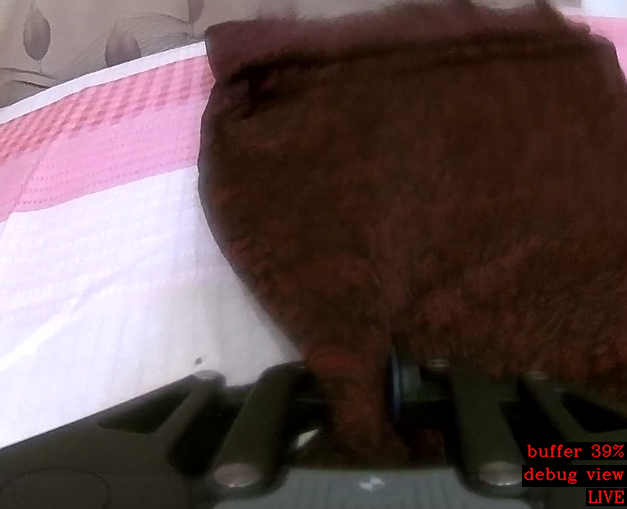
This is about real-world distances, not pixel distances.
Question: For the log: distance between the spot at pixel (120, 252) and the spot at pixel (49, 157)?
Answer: 16.9 cm

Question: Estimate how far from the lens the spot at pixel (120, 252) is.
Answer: 25.8 cm

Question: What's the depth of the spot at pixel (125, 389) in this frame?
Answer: 19.0 cm

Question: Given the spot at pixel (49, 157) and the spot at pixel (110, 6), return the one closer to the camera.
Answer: the spot at pixel (49, 157)

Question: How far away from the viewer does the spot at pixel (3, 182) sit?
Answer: 32.2 cm

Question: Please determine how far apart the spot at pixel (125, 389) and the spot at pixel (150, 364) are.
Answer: 1.8 cm

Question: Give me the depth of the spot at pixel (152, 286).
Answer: 23.8 cm

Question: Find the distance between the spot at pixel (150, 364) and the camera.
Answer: 19.9 cm

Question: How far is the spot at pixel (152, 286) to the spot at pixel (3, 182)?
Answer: 22.3 cm

